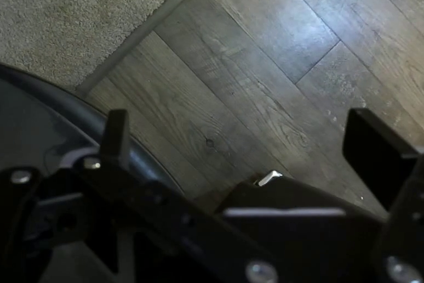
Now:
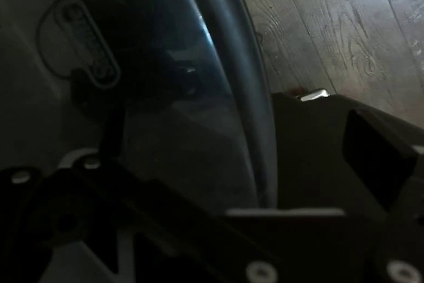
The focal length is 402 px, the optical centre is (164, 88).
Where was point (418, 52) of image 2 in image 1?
[334, 118]
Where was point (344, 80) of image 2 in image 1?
[288, 157]
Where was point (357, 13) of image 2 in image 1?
[278, 103]
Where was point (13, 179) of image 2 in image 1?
on the gripper
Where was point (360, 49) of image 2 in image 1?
[290, 129]
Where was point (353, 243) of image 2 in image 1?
on the gripper
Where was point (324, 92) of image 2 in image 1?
[275, 173]
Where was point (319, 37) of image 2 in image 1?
[256, 129]
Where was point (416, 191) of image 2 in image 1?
on the gripper
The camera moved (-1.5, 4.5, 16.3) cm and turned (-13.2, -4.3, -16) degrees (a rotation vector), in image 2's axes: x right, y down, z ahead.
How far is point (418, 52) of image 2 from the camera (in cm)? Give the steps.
Same point in image 1: (334, 118)
Lens distortion: small
With the camera's turn undone = (334, 118) rotated by (13.2, 4.3, 16) degrees = (367, 77)
Parallax in x = 367 - 418 = -51 px
Pixels from centre = 367 - 164 = 203 px
Depth = (focal length · move right - pixels from centre · move ahead) / parallax = (402 · (-1.5) - 203 · 16.3) / (-51) = (-603 - 3308.9) / (-51) = -3911.9 / (-51) = 76.7 cm
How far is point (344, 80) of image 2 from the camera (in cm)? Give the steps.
Same point in image 1: (288, 157)
Lens distortion: small
With the camera's turn undone = (288, 157) rotated by (13.2, 4.3, 16) degrees = (307, 101)
Parallax in x = 307 - 344 = -37 px
Pixels from centre = 307 - 164 = 143 px
Depth = (focal length · move right - pixels from centre · move ahead) / parallax = (402 · (-1.5) - 143 · 16.3) / (-37) = (-603 - 2330.9) / (-37) = -2933.9 / (-37) = 79.3 cm
